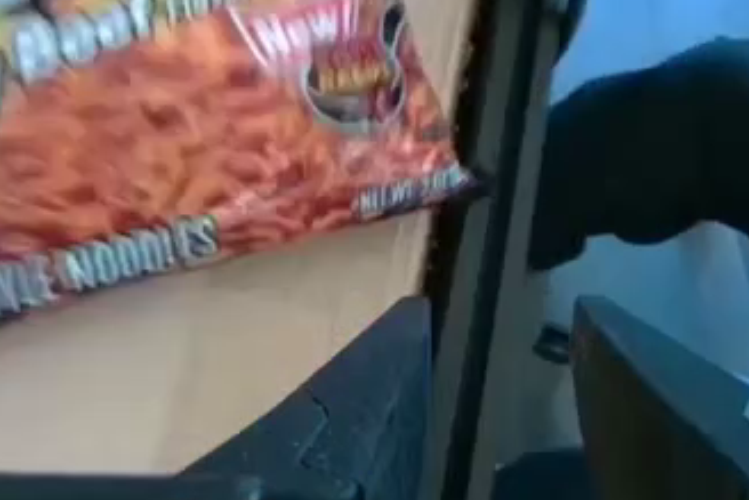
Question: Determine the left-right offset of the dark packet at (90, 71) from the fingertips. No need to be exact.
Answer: About 7 cm to the left.

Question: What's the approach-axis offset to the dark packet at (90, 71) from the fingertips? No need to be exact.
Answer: The dark packet at (90, 71): 4 cm.

